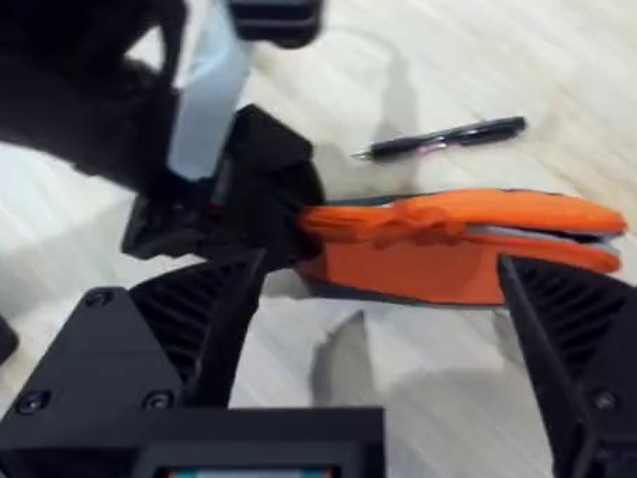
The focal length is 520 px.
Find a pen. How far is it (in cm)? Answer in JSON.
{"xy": [494, 131], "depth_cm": 41.5}
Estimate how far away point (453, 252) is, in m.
0.328
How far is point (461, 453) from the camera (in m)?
0.368
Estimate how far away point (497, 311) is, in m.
0.389
